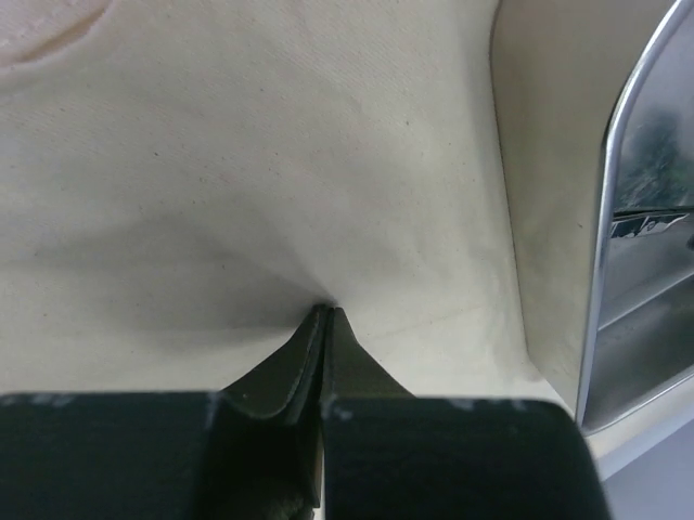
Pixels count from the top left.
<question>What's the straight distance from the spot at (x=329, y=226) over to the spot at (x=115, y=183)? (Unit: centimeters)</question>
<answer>5.7</answer>
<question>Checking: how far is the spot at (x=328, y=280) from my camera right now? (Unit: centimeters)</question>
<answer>13.9</answer>
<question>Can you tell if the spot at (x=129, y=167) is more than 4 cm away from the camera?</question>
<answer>Yes.</answer>
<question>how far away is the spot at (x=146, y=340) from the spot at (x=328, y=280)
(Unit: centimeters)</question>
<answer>5.7</answer>
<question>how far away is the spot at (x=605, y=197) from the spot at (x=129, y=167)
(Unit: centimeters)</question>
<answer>11.3</answer>
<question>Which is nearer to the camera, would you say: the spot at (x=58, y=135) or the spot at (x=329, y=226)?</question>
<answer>spot at (x=58, y=135)</answer>
